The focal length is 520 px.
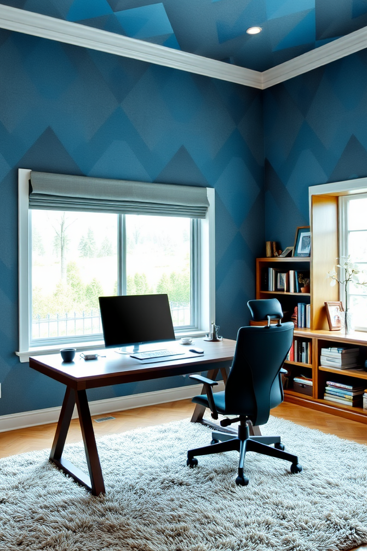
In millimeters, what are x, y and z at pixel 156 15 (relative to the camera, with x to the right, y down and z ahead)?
(-207, -2024, 3955)

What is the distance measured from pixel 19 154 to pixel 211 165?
1902 millimetres

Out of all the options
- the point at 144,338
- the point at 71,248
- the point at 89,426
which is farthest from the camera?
the point at 71,248

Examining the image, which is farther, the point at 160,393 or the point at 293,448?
the point at 160,393

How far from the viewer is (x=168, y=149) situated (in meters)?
4.72

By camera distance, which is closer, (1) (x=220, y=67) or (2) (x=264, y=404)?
(2) (x=264, y=404)

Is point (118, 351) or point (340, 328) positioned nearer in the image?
point (118, 351)

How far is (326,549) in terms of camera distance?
2.26 m

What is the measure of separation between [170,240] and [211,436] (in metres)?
1.96

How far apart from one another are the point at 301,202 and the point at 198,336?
164 centimetres

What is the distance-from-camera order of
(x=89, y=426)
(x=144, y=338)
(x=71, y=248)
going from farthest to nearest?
1. (x=71, y=248)
2. (x=144, y=338)
3. (x=89, y=426)

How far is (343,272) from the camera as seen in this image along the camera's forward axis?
191 inches

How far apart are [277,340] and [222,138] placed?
2815mm

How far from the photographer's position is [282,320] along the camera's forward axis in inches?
205

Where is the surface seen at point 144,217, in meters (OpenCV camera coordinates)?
(-0.36, -0.53, 4.68)

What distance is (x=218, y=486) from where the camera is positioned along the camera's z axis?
286cm

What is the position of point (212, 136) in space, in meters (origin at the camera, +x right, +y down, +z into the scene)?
(0.28, -1.37, 5.03)

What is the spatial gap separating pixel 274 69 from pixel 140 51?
1472mm

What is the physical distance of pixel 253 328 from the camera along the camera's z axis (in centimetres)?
280

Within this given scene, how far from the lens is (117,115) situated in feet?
14.4

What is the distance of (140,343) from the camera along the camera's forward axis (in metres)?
3.38

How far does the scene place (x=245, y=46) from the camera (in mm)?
4616

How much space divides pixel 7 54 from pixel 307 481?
3.60 metres
